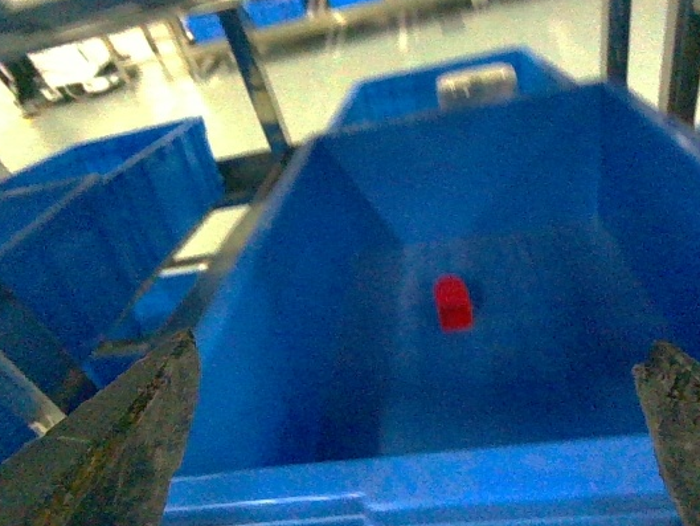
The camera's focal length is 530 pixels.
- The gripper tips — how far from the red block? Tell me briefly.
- From the end effector fingertips to the red block it is 430 millimetres.
